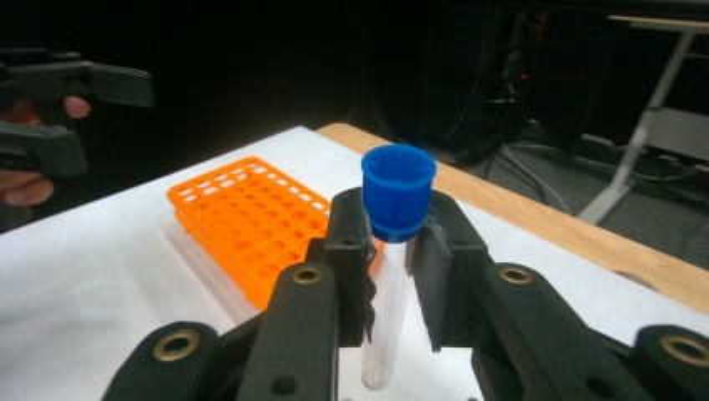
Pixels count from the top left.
1. How far away from the viewer does the blue cap seen at 397,201 sit?
A. 67 millimetres B. 46 millimetres
A
2. How far away from the viewer does the point at 673,224 sit?
A. 712 millimetres B. 1403 millimetres
B
3. How far away from the viewer does the point at 234,55 sit?
A. 1187 millimetres B. 1764 millimetres
A
4. How far away from the viewer does the point at 634,298 sit?
A. 1573 millimetres B. 732 millimetres C. 340 millimetres
C
5. How far away from the viewer does the point at 647,293 sit?
A. 206 millimetres B. 345 millimetres
B
